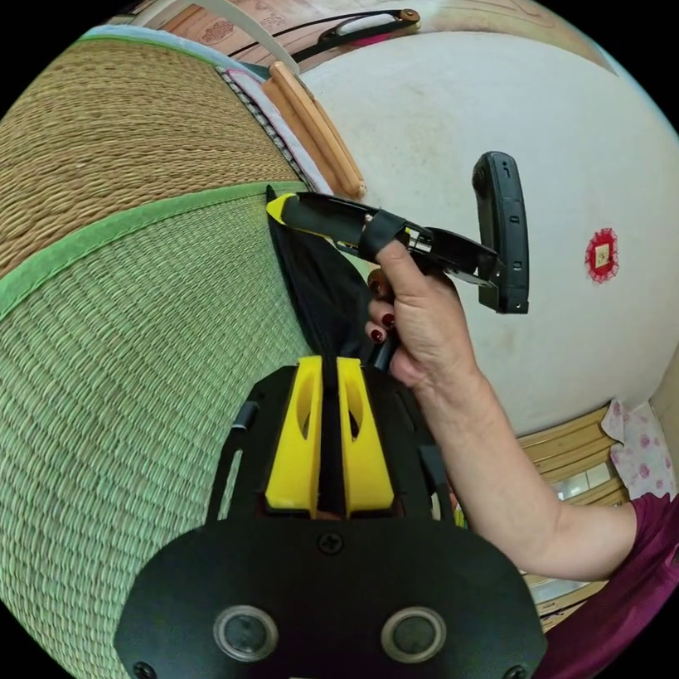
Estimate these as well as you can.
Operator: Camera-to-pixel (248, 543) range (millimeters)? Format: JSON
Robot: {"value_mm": 39}
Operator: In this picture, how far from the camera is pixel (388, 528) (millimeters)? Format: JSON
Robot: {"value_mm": 45}
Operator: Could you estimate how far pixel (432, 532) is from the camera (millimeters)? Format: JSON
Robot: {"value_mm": 43}
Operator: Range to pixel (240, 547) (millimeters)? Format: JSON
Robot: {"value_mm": 38}
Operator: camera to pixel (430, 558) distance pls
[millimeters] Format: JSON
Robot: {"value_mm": 37}
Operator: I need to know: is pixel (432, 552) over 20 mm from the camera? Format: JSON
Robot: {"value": true}
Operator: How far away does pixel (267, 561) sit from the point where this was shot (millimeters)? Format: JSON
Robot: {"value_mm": 36}
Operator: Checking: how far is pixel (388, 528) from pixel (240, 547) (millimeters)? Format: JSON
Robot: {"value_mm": 37}
